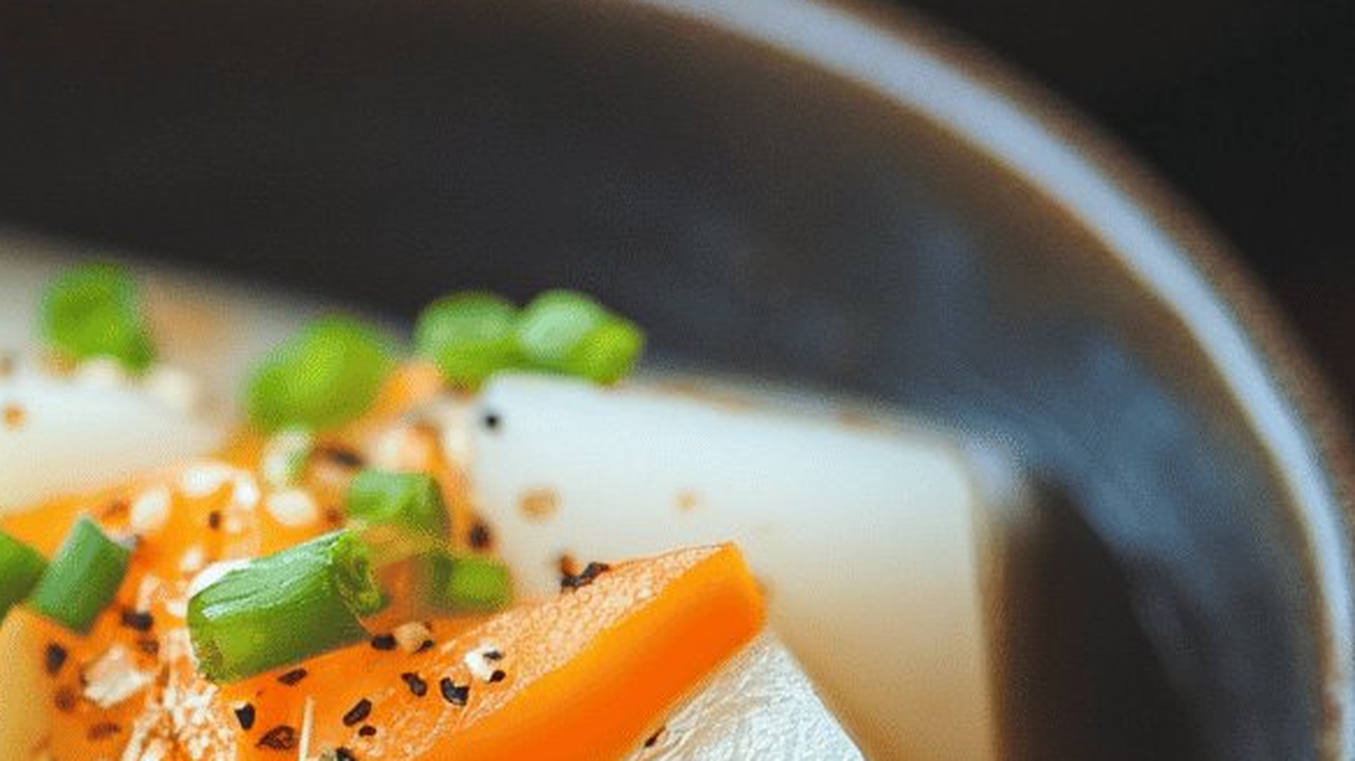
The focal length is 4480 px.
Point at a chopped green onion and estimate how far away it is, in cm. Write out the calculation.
Pixel: (284, 606)
Opposite edges: (191, 648), (372, 569)
Apparent size = sqrt((372 - 191)^2 + (648 - 569)^2) = 197 px
Real size ≈ 1.1 cm
Depth = focal length * real size / apparent size = 4480 * 1.1 / 197 = 25.0 cm
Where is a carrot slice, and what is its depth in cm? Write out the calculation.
Pixel: (544, 687)
Opposite edges: (363, 759), (757, 592)
Apparent size = sqrt((757 - 363)^2 + (759 - 592)^2) = 428 px
Real size ≈ 2.4 cm
Depth = focal length * real size / apparent size = 4480 * 2.4 / 428 = 25.1 cm
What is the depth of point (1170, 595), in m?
0.28
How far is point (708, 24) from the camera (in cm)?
29.4
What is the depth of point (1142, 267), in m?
0.28
